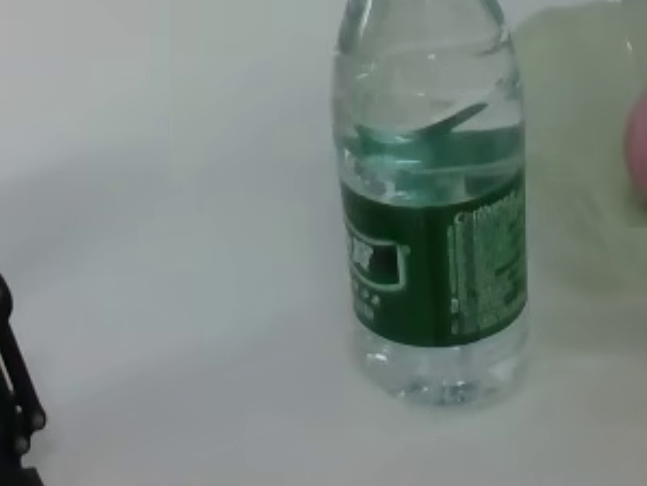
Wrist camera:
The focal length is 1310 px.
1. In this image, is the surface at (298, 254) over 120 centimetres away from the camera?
no
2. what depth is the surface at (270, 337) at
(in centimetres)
about 48.7 centimetres
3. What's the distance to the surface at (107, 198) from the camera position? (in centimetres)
about 58.7 centimetres
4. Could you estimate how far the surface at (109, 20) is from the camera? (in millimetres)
about 761 millimetres
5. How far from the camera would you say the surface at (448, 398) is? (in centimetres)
about 43.8 centimetres
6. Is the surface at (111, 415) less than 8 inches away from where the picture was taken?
no
